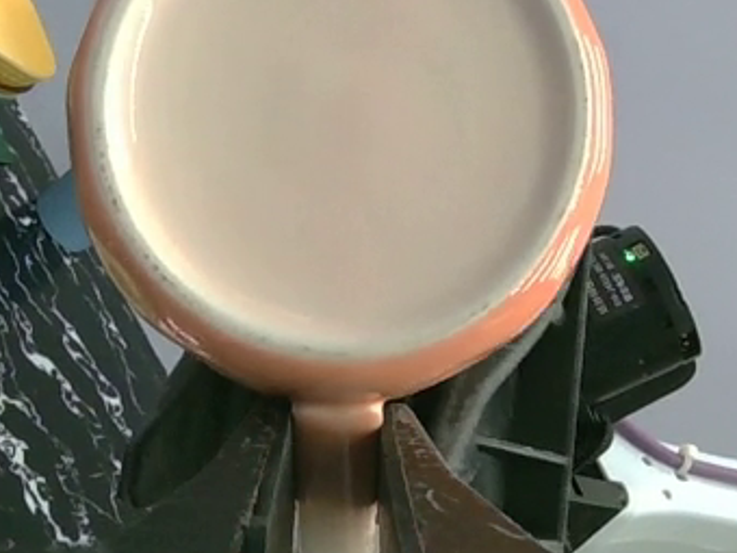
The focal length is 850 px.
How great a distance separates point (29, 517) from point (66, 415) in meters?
0.109

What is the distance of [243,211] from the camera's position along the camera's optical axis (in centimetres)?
11.9

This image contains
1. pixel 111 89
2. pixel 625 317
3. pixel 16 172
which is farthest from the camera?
pixel 16 172

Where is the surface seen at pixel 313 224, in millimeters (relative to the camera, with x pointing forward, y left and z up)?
(120, 8, 7)

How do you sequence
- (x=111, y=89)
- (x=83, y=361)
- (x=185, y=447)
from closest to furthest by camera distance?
(x=111, y=89) < (x=185, y=447) < (x=83, y=361)

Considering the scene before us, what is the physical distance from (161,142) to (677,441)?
2.430 feet

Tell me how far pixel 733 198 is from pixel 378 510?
70.9 cm

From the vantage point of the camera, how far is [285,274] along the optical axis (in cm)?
11.8

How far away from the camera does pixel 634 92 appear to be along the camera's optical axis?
771 millimetres

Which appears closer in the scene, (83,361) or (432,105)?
(432,105)

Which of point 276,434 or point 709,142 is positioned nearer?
point 276,434

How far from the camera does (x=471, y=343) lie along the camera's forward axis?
0.119 metres

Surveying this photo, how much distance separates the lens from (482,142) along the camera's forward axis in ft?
0.402

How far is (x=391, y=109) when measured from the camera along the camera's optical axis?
0.123 meters

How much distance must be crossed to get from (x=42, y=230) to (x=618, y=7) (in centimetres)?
54.9

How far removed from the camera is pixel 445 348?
118mm

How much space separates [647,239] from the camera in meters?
0.311

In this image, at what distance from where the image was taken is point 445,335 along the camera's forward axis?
11.7 centimetres

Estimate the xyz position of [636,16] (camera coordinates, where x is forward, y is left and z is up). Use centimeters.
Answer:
(77.0, -23.9, 23.2)

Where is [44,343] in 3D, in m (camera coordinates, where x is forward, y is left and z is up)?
(0.641, 0.249, -0.052)

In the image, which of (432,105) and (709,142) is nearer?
(432,105)

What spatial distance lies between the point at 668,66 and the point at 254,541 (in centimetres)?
76.5

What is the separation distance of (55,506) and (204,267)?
495mm
